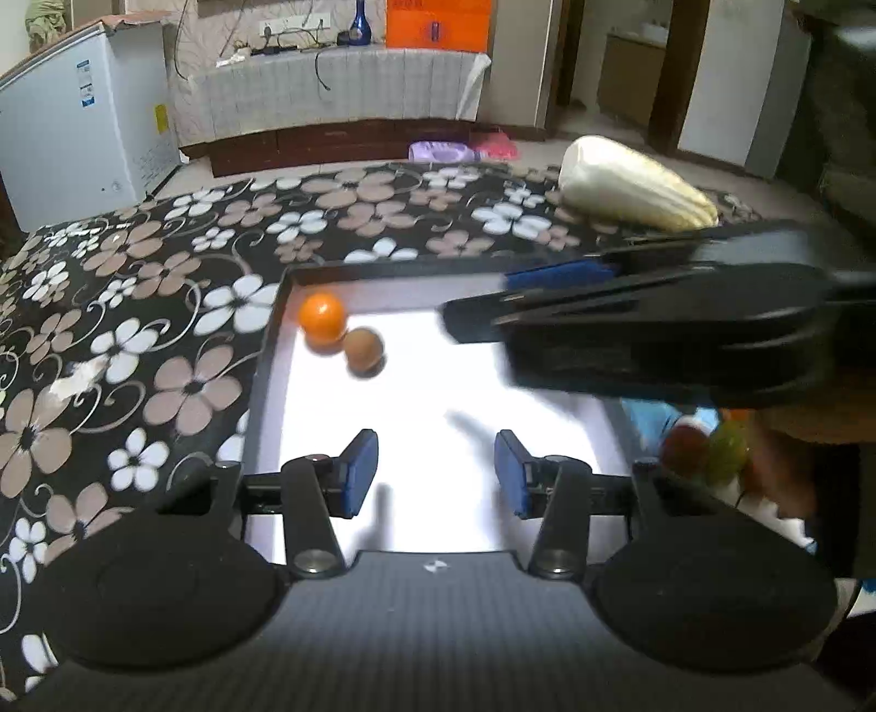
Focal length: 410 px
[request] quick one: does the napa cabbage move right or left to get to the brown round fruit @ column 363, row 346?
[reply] left
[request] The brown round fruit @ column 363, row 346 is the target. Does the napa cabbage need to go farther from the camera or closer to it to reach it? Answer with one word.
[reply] closer
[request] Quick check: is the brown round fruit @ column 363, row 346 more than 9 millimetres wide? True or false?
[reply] True
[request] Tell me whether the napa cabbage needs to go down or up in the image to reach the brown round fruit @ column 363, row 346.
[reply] down
